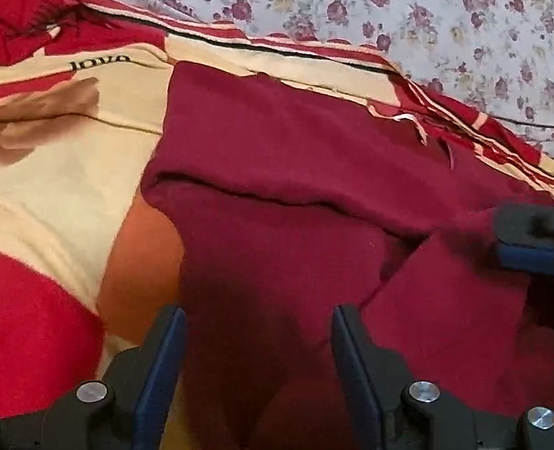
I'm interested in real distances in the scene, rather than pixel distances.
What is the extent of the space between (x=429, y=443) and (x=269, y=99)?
0.923ft

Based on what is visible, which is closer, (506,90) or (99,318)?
(99,318)

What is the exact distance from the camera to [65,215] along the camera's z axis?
18.5 cm

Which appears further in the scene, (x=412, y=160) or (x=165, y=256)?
(x=412, y=160)

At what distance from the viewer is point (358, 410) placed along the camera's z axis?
0.281ft

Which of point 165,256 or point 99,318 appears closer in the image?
point 99,318

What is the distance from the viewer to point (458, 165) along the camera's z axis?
1.225ft

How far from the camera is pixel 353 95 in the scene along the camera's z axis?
1.422 feet

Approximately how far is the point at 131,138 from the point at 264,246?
0.12 meters

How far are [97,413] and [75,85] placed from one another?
27.1cm

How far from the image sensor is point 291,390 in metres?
0.15

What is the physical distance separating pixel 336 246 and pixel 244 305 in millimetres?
63

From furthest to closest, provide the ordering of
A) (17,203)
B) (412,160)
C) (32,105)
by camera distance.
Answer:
(412,160) → (32,105) → (17,203)

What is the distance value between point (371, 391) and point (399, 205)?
0.652 feet

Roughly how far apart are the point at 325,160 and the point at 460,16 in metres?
0.35

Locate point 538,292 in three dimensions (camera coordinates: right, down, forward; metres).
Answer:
(0.140, 0.037, 0.184)

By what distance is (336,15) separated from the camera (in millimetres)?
425

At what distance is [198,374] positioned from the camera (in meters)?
0.15

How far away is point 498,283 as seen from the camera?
6.89 inches

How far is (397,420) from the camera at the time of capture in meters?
0.07

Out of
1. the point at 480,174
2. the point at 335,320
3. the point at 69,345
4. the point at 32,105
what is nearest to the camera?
the point at 335,320

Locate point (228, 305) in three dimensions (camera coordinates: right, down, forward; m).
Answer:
(-0.021, 0.035, 0.175)

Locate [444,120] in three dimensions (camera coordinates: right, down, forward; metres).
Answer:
(0.211, -0.129, 0.468)
